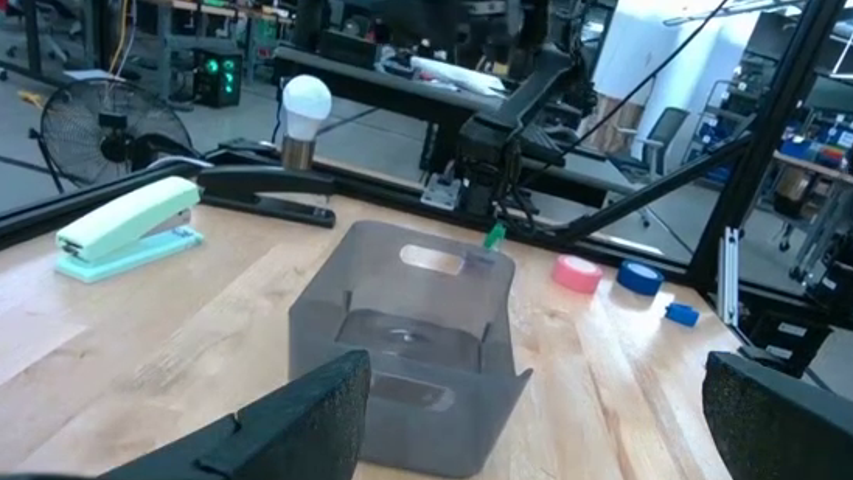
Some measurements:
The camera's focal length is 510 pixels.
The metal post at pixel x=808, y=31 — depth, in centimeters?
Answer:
63.7 cm
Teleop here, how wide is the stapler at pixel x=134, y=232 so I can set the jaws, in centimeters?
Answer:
5.5 cm
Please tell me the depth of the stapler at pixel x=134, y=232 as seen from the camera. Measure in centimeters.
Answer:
40.4 cm
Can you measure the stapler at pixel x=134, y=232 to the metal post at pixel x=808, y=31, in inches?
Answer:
31.0 in
